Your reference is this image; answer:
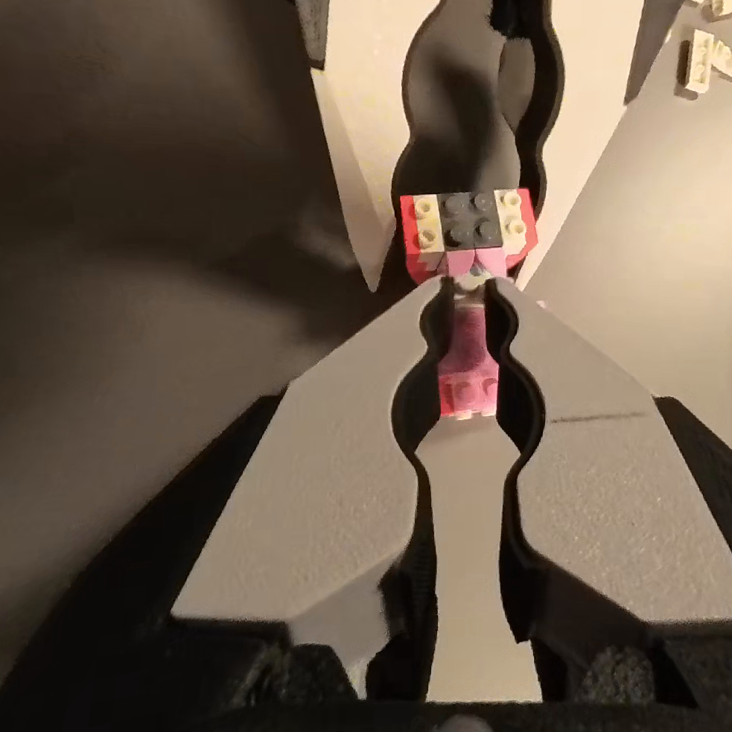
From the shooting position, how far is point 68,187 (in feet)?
0.622

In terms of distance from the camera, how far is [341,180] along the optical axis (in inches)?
6.16

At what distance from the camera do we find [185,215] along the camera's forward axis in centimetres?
19.0

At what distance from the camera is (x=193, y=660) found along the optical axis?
0.067 m

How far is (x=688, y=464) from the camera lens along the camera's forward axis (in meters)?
0.077

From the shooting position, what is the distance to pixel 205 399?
18.2 cm

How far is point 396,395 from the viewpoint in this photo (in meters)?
0.097

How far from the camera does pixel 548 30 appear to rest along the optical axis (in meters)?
0.134
